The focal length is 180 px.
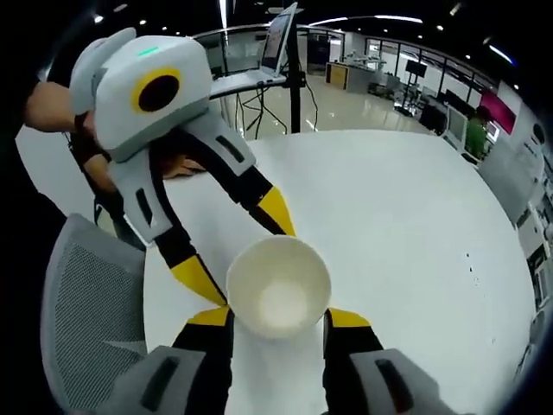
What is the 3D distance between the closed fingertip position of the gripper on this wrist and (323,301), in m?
0.028

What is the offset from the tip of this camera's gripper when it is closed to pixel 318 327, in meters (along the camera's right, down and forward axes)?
(0.039, 0.077, 0.065)

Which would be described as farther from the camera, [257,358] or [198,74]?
[257,358]

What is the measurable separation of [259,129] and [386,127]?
195.1 centimetres

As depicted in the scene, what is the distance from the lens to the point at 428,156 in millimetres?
429

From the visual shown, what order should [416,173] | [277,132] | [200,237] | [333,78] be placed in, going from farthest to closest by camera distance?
[333,78]
[277,132]
[416,173]
[200,237]

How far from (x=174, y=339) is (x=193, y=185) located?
0.983ft

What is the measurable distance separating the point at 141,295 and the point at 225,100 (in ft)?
5.367

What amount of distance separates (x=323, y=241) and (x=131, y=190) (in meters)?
0.246

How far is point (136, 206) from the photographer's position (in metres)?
0.093

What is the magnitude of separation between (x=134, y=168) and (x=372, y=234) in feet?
1.032

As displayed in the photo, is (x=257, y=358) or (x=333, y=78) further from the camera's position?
(x=333, y=78)

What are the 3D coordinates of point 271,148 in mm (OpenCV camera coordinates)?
(-15, -178, 423)

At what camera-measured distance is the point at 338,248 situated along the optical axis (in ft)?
0.844

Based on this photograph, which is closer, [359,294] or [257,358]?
[257,358]

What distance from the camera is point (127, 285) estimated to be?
0.672ft

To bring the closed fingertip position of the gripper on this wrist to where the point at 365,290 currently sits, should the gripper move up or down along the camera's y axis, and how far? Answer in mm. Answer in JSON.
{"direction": "down", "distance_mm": 41}

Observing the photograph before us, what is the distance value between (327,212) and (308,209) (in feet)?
0.107

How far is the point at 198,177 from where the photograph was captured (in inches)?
14.64

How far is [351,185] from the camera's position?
337 mm

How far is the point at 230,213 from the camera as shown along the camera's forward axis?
0.998 feet

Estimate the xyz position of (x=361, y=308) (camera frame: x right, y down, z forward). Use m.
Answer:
(0.111, 0.116, 0.202)

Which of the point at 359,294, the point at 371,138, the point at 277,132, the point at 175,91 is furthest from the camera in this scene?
the point at 277,132

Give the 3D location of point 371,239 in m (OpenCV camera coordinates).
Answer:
(0.150, 0.031, 0.263)

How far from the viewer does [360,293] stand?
0.214 m

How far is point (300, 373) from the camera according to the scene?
157mm

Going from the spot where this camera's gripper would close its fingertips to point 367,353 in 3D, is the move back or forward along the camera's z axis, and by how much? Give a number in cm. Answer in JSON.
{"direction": "back", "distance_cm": 7.9}
